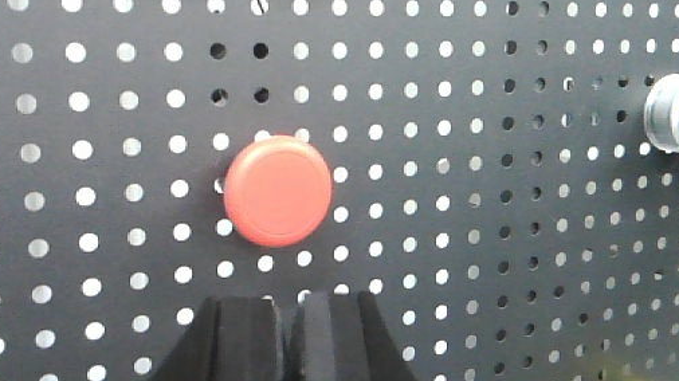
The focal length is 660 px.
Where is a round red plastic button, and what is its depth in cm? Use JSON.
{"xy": [277, 189], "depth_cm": 22.7}
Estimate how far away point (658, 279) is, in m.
0.342
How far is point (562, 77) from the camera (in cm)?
29.1
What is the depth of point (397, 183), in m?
0.267
